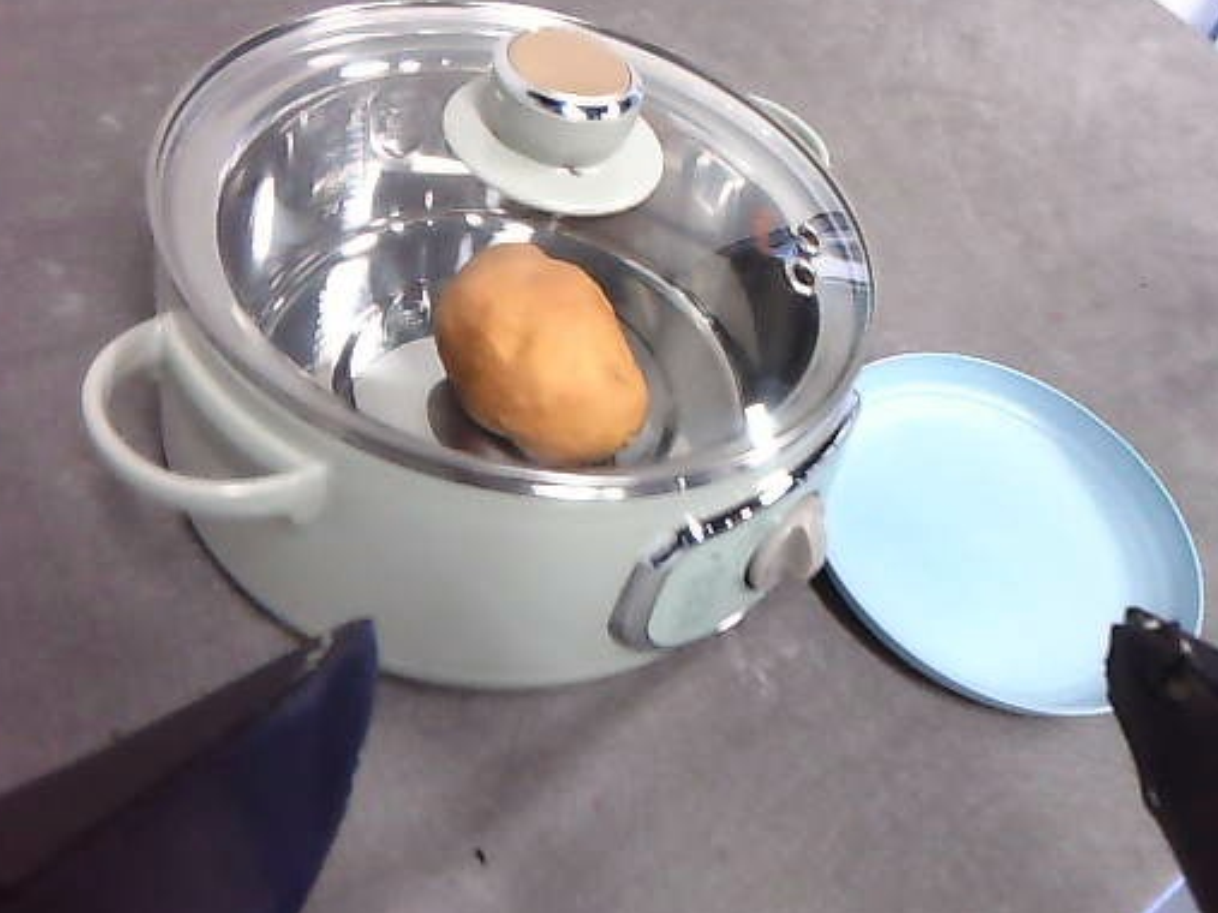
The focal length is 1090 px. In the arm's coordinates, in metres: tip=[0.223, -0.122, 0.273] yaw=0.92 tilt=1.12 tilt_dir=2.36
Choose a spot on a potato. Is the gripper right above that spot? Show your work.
Potato: at (541, 354)
Where the gripper would land: below the picture
Error right in the picture: about -0.032 m
Error up in the picture: about 0.215 m
Picture right, in the arm's axes = (cos(yaw), sin(yaw)) = (cos(0.92), sin(0.92)) = (0.606, 0.796)
Picture up, in the arm's axes = (-sin(yaw), cos(yaw)) = (-0.796, 0.606)
Move = error right * picture right + error up * picture up = -0.032 * (0.606, 0.796) + 0.215 * (-0.796, 0.606) = (-0.191, 0.105) m
Goal = tip + move = (0.223, -0.122) + (-0.191, 0.105) = (0.032, -0.017) m
Distance to move = sqrt((-0.191)^2 + 0.105^2) = 0.218 m
Lined up (within 0.02 m)? 0.218 >= 0.02, so no
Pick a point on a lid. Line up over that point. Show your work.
Lid: at (320, 140)
Where the gripper would land: below the picture
Error right in the picture: about -0.122 m
Error up in the picture: about 0.278 m
Picture right, in the arm's axes = (cos(yaw), sin(yaw)) = (cos(0.92), sin(0.92)) = (0.606, 0.796)
Picture up, in the arm's axes = (-sin(yaw), cos(yaw)) = (-0.796, 0.606)
Move = error right * picture right + error up * picture up = -0.122 * (0.606, 0.796) + 0.278 * (-0.796, 0.606) = (-0.295, 0.071) m
Goal = tip + move = (0.223, -0.122) + (-0.295, 0.071) = (-0.072, -0.051) m
Distance to move = sqrt((-0.295)^2 + 0.071^2) = 0.303 m
Lined up already (within 0.02 m)? 0.303 >= 0.02, so no
